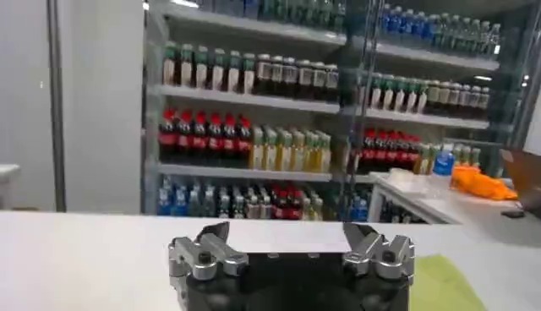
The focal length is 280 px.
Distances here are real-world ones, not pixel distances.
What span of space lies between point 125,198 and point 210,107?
2.962 ft

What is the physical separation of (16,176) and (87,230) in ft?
1.722

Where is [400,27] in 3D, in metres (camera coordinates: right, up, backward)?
(0.692, 0.708, -1.489)

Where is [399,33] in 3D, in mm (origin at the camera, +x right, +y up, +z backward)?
(691, 680, -1497)

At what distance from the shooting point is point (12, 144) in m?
1.706

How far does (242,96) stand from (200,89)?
0.643 ft

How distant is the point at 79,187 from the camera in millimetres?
1830

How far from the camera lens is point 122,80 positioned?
1733mm

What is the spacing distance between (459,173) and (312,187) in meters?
0.751

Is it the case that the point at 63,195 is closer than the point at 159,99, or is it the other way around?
the point at 159,99

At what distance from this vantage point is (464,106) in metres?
1.648

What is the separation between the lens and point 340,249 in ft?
1.935

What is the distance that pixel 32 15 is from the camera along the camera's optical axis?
1594 millimetres

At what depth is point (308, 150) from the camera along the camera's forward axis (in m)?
1.458

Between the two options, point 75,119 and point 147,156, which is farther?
point 75,119

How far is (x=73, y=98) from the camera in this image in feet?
5.621

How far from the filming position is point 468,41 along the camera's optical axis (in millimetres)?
1597

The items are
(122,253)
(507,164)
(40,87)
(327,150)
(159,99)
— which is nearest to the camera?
(122,253)

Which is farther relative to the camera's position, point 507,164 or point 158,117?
point 158,117

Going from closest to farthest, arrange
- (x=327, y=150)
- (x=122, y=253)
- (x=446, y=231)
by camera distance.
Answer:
1. (x=122, y=253)
2. (x=446, y=231)
3. (x=327, y=150)

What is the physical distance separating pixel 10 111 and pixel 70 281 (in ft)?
6.075

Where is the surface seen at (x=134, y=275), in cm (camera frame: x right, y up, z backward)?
(-21.6, -18.4, -43.8)

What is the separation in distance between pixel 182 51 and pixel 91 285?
111.7 centimetres
